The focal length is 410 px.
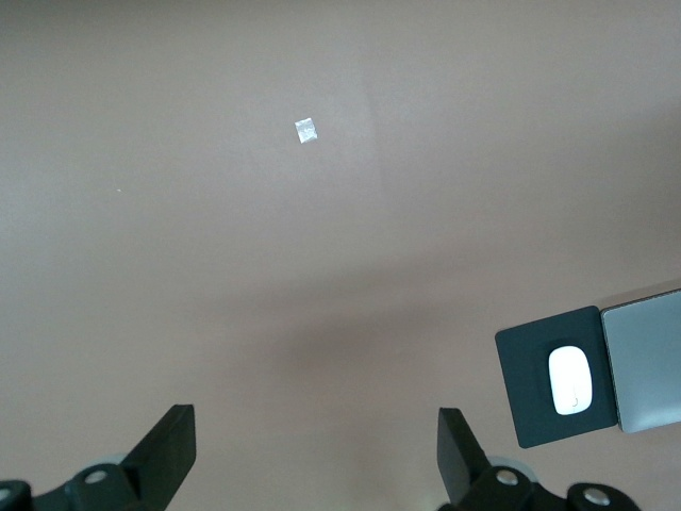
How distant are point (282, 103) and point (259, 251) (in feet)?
0.689

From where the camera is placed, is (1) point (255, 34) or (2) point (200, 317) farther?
(2) point (200, 317)

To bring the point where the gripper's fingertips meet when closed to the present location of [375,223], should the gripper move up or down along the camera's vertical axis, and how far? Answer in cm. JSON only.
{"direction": "up", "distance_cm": 11.6}

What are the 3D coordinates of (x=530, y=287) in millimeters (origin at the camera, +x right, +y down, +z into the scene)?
(280, 42, 616)

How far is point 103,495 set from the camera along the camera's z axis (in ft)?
0.324

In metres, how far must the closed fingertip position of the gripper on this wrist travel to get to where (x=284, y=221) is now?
0.453

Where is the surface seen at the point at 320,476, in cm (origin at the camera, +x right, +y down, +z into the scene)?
(-3.7, 35.1, 66.6)

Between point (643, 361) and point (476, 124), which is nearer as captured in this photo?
point (476, 124)

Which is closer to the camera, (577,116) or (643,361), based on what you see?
(577,116)

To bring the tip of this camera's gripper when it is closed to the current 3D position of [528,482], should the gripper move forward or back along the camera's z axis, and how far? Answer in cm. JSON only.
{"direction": "back", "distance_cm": 6.4}

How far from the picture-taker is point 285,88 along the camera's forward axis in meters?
0.564

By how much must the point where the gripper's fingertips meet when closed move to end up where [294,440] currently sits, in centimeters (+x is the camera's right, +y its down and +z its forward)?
(-6.9, 22.5, 49.1)

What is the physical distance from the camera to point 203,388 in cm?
63.8

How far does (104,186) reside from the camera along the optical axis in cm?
58.4

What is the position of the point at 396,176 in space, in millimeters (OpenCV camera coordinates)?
(75, -119, 586)

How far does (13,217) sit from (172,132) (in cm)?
26.6

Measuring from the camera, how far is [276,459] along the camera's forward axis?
25.99 inches

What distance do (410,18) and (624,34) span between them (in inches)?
11.50

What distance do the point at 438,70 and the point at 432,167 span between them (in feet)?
0.427

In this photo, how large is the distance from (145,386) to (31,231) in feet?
0.927

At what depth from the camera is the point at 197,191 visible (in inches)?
23.10

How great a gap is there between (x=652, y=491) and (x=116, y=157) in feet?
3.245

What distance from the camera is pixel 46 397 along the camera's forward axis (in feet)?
2.092

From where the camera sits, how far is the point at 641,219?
1.970ft

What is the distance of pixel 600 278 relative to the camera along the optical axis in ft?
2.017
